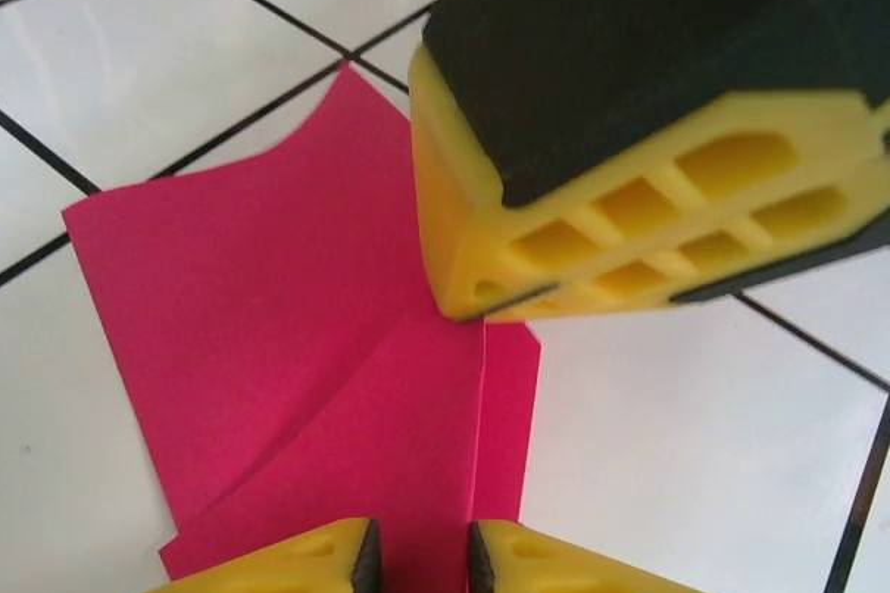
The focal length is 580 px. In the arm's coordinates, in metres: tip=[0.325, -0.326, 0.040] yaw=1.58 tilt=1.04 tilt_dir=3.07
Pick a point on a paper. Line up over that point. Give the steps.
Paper: pixel (306, 393)
Spot straight below the gripper: (425, 546)
Error right in the image ≈ -0.025 m
Error up in the image ≈ 0.041 m
Image right, in the arm's axes = (cos(yaw), sin(yaw)) = (cos(1.58), sin(1.58)) = (-0.009, 1.000)
Image up, in the arm's axes = (-sin(yaw), cos(yaw)) = (-1.000, -0.009)
Move = error right * image right + error up * image up = -0.025 * (-0.009, 1.000) + 0.041 * (-1.000, -0.009) = (-0.041, -0.025) m
Goal = tip + move = (0.325, -0.326) + (-0.041, -0.025) = (0.284, -0.351) m
Length of the move = sqrt((-0.041)^2 + (-0.025)^2) = 0.048 m
Lined up already (within 0.02 m)? 0.048 >= 0.02, so no
